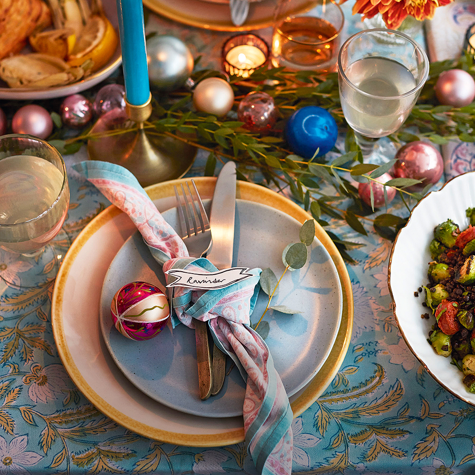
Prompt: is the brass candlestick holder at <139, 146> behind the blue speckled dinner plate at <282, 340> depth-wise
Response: Yes

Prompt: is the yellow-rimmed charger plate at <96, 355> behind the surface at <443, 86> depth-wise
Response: No

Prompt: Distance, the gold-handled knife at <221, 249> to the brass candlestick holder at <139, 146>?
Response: About 16.5 cm

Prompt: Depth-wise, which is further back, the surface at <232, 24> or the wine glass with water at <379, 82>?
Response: The surface at <232, 24>

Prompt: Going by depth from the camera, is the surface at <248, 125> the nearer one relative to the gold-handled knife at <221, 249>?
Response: No

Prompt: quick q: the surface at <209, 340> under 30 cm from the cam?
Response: No

